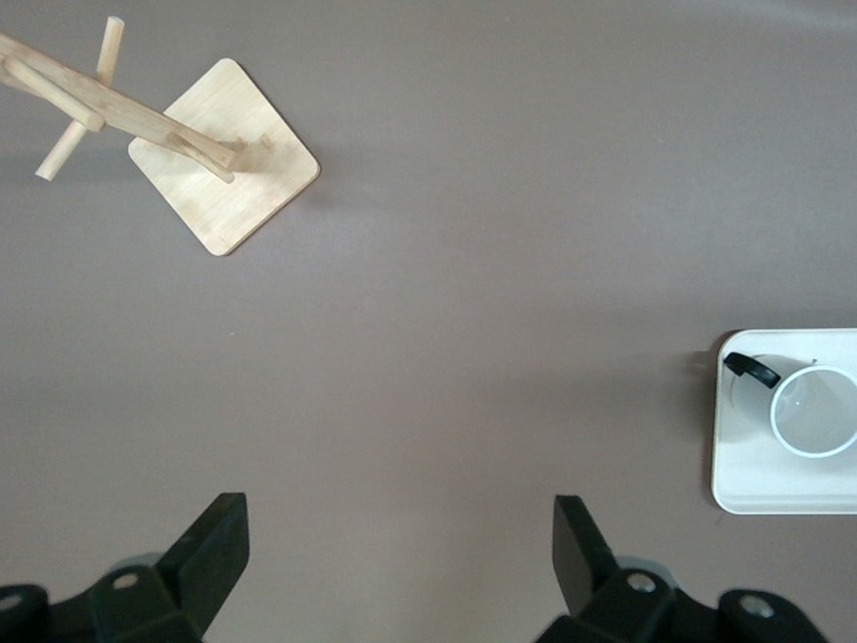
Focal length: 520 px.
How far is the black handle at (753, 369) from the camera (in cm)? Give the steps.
Real size ≈ 6.5 cm
Edge pixels: (724, 358), (779, 380)
Size in pixels = √((779 − 724)² + (380 − 358)²) = 59 px
Distance from the camera = focal length × real size ÷ size in pixels = 520 × 6.5 ÷ 59 = 57.3 cm
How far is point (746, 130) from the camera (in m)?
0.564
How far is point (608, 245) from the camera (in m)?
0.583
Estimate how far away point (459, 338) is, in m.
0.601
